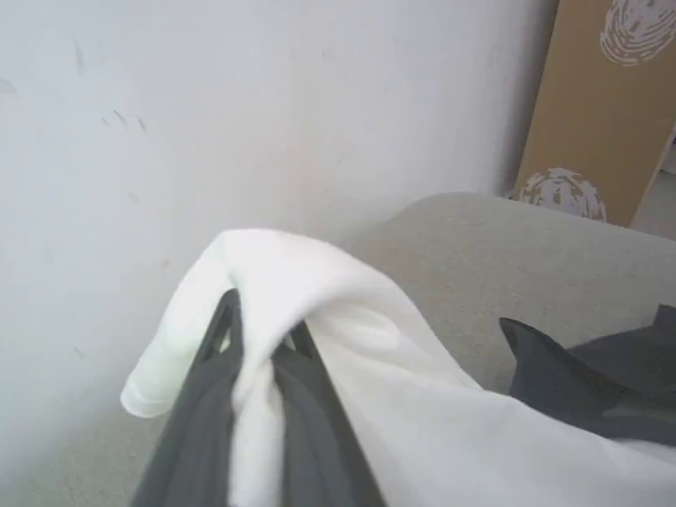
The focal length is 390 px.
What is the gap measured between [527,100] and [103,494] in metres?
0.982

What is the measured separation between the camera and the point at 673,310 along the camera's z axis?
1.247 ft

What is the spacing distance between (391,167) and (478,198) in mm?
135

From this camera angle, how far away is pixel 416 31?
552 mm

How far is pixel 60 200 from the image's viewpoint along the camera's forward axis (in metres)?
0.309

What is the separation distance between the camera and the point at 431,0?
0.545 meters

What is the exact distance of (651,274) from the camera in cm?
44.3

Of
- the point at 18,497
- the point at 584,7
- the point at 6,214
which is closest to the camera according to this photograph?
the point at 18,497

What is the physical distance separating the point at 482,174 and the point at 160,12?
2.392 ft

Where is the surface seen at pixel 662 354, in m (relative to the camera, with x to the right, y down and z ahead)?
(0.242, 0.075, 0.330)

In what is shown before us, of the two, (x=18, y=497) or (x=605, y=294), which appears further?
(x=605, y=294)

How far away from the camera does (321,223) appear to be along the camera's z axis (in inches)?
22.82

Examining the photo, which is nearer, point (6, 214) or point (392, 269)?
point (6, 214)

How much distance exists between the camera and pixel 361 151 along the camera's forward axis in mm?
576

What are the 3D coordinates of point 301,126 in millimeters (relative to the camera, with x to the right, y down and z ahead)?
(-44, -154, 476)

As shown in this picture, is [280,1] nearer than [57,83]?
No

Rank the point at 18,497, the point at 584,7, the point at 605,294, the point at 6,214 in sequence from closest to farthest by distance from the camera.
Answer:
the point at 18,497
the point at 6,214
the point at 605,294
the point at 584,7

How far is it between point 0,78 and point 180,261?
0.239 m

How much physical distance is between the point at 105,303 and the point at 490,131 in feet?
2.488

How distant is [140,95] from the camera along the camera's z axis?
32.3 cm

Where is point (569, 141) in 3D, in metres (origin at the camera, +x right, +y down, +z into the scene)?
(0.470, -0.230, 0.877)

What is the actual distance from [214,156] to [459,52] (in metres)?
0.453

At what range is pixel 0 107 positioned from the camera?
251 mm
